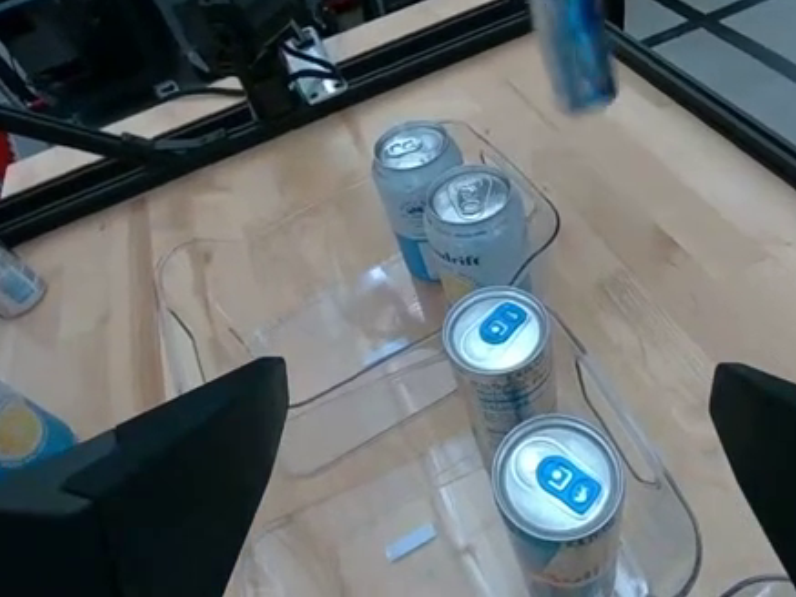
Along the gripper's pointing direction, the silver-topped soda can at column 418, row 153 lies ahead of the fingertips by 31cm.
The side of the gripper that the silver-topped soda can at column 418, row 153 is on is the left.
